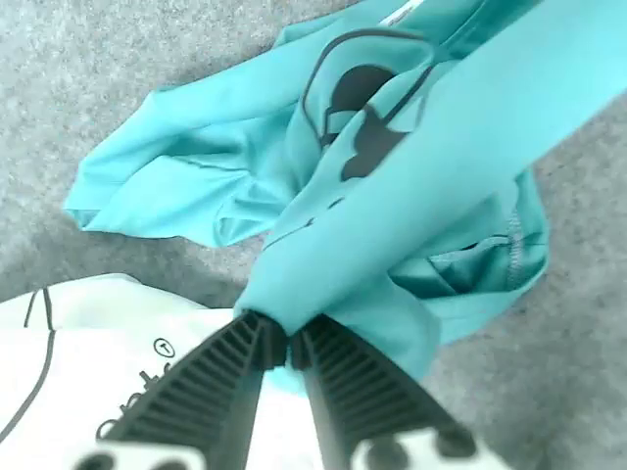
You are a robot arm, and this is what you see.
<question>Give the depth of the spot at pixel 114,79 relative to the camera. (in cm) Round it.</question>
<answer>27</answer>
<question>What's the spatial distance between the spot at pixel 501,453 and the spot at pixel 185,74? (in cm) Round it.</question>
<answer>27</answer>
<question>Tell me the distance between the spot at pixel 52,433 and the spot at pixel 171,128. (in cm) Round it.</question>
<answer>15</answer>
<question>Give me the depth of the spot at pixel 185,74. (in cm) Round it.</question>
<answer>26</answer>
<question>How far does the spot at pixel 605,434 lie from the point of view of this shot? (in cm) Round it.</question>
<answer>23</answer>
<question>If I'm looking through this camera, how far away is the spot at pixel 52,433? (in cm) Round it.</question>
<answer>18</answer>
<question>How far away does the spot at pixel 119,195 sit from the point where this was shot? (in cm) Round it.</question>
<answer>23</answer>
